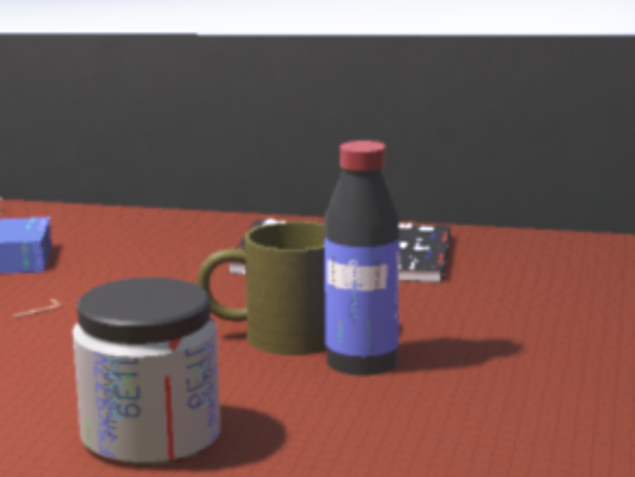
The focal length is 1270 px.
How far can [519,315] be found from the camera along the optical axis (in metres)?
1.016

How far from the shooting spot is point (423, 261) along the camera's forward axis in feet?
3.629

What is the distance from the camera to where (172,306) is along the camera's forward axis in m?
0.767

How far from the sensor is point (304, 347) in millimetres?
938

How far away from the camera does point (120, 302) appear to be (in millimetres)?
774

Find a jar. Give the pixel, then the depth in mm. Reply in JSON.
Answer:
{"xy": [146, 371], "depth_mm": 748}

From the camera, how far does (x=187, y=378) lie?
761 millimetres
